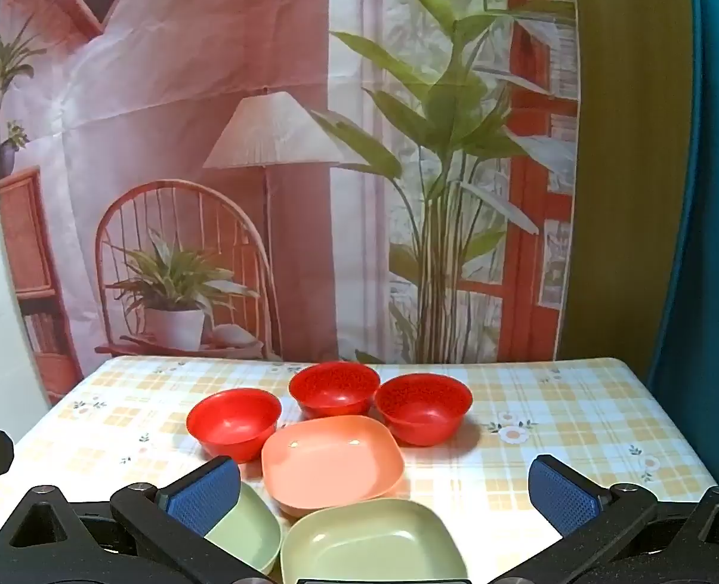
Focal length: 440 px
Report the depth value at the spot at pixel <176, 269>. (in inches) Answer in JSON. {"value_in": 31.8}
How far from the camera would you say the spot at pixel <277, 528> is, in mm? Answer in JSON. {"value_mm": 355}
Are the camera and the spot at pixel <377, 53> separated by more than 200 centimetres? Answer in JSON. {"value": false}
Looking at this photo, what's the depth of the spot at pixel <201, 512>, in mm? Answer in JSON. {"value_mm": 97}
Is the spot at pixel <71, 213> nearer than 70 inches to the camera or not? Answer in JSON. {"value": true}
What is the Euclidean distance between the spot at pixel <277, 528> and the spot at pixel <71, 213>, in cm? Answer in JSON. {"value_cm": 80.8}
